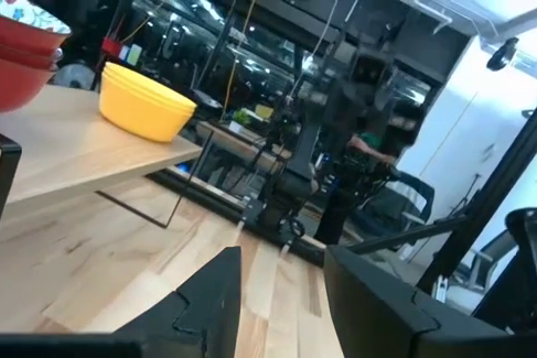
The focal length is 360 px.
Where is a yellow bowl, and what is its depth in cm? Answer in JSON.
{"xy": [149, 120], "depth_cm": 42.2}
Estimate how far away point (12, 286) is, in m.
0.32
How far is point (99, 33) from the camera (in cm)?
422.2
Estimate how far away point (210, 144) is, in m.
2.06
